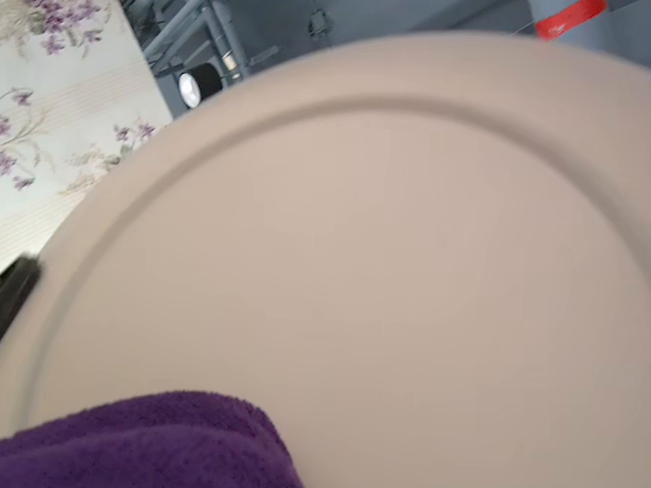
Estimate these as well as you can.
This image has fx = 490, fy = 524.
### Next: the point at x=70, y=82 or the point at x=535, y=333, which is closer to the camera?
The point at x=535, y=333.

### Compute the depth of the point at x=447, y=237 in camera coordinates.
11 centimeters.

### If I'm looking through this camera, how far away is the point at x=536, y=376?
9 centimeters.

### Give the 3D distance separating the point at x=70, y=82 and the point at x=577, y=301.
70 centimeters.

